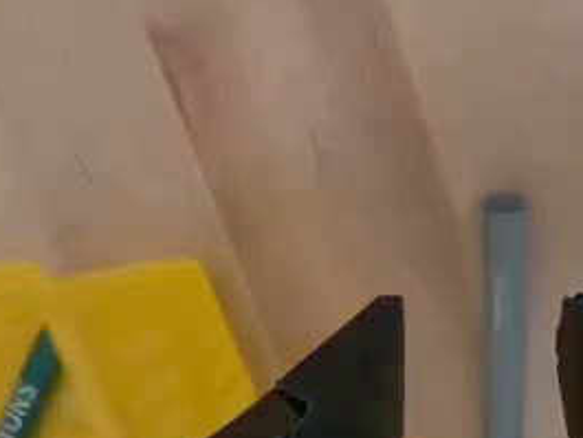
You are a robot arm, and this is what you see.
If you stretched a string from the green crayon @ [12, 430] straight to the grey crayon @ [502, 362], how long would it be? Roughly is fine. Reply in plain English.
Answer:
A string stretched from the green crayon @ [12, 430] to the grey crayon @ [502, 362] would measure 12 centimeters.
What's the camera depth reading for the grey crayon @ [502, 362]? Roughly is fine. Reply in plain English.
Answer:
The depth of the grey crayon @ [502, 362] is 14 centimeters.
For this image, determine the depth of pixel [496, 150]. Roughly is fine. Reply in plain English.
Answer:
Relative to the camera, pixel [496, 150] sits at a depth of 13 centimeters.
